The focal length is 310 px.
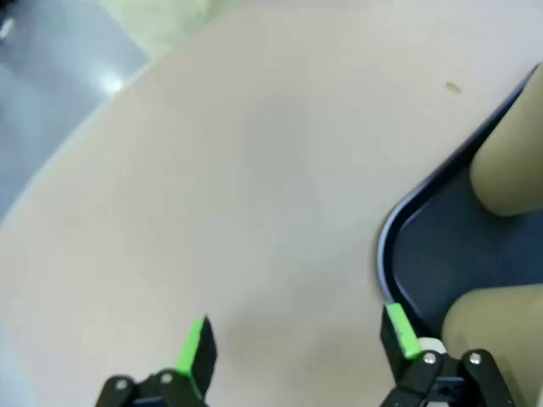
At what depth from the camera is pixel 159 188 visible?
0.907 feet

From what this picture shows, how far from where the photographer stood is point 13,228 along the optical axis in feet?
1.055

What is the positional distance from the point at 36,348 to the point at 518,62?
0.660 metres

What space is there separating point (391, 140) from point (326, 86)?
7.5 cm

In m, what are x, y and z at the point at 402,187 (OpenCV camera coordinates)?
(0.105, -0.017, 0.232)

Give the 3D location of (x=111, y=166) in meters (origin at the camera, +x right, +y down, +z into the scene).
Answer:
(-0.168, -0.044, 0.294)

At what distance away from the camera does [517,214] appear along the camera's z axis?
187 millimetres

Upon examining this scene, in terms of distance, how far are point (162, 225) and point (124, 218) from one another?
0.047m

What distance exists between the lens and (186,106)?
0.286 m

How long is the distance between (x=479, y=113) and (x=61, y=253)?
45.4 centimetres

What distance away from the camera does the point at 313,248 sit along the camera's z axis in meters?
0.239

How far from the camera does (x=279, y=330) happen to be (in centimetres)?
23.4

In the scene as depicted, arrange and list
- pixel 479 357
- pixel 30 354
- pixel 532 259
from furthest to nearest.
pixel 30 354, pixel 532 259, pixel 479 357

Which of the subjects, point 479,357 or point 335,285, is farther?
point 335,285

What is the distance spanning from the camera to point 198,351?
10.6 cm

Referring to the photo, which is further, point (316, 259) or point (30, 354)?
point (30, 354)

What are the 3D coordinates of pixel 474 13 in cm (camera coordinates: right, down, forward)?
(22.9, -22.0, 24.1)

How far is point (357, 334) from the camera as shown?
8.69 inches

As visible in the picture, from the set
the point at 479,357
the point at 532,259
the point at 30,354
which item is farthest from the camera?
the point at 30,354

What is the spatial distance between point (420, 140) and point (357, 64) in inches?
3.61

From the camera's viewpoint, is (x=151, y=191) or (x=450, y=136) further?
(x=151, y=191)

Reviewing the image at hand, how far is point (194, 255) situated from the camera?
0.258m

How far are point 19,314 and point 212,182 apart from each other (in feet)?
1.089
